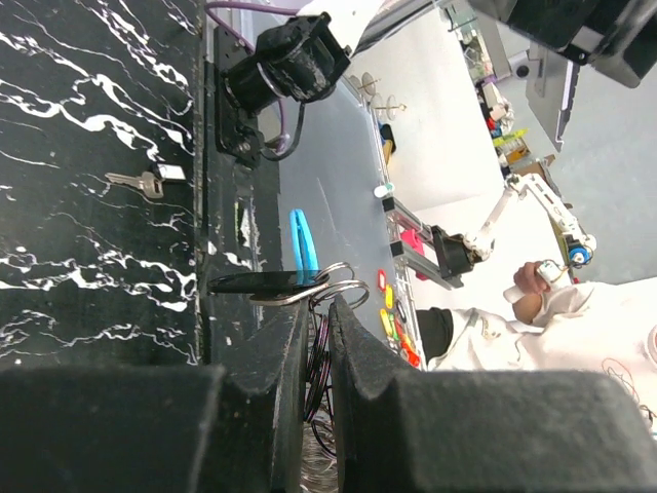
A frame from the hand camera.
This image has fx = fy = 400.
How much more distant than the black tag near (255, 281) is the point at (443, 44)?
A. 42 inches
B. 134 inches
C. 23 inches
D. 75 inches
=> D.
Need the closer of the point at (474, 158) and the point at (78, 309) to the camera.
A. the point at (78, 309)
B. the point at (474, 158)
=> A.
For the point at (559, 37) and the point at (420, 479), whose distance to the camera is larger?
A. the point at (559, 37)
B. the point at (420, 479)
=> A.
Let me know the depth of the point at (628, 174).
A. 197 inches
B. 90 inches
=> B.
